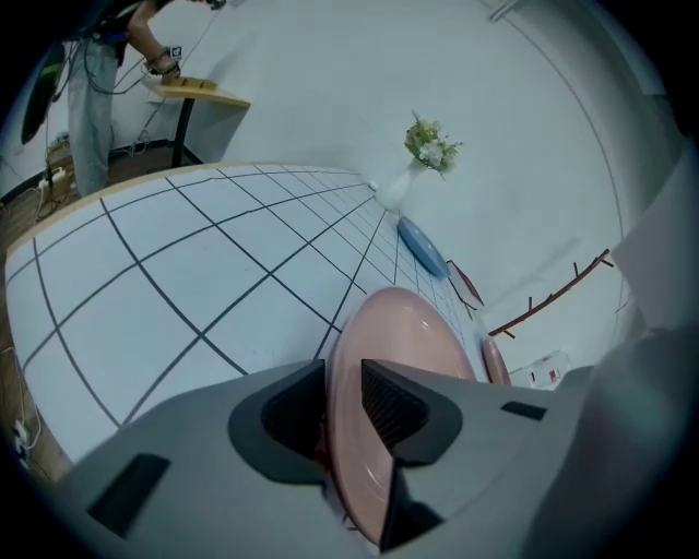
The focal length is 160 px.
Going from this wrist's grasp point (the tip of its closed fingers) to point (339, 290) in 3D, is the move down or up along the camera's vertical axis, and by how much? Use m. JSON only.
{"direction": "up", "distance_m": 0.041}

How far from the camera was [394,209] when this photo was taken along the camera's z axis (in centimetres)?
55.9

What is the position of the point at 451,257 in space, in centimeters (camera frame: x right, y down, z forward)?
(61.1, -12.4, 84.7)

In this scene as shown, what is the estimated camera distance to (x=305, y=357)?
106mm

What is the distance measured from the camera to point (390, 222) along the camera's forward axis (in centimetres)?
48.8

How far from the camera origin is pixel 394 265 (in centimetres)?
30.0

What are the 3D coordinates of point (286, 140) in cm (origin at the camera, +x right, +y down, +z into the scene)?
(-34.8, -82.0, 77.0)

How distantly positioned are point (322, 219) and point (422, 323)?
19.8cm

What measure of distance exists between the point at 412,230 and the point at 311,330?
548 millimetres

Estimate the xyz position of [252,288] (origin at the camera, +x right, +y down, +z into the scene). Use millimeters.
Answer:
(-68, 8, 111)

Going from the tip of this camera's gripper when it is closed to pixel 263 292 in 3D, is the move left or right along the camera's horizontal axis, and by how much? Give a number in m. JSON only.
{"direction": "left", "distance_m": 0.069}

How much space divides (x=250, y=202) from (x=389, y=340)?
0.208 metres

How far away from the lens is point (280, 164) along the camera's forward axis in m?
0.261

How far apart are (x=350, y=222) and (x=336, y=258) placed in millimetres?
120

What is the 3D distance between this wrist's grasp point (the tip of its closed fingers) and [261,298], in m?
0.079

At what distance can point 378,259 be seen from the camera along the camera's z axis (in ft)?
0.890

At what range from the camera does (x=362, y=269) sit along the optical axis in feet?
0.722

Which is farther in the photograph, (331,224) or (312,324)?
(331,224)

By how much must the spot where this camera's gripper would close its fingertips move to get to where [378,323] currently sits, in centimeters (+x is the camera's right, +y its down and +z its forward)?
(2.3, -1.0, 4.1)

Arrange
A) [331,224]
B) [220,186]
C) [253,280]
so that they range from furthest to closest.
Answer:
[331,224], [220,186], [253,280]

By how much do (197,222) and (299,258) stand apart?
99mm

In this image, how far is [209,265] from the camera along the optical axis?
9.7cm

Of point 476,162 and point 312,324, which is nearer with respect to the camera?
point 312,324

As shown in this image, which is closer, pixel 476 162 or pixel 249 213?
pixel 249 213

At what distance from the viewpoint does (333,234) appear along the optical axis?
0.228 metres

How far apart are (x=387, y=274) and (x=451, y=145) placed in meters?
0.446

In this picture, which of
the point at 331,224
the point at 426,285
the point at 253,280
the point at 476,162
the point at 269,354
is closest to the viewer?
the point at 269,354
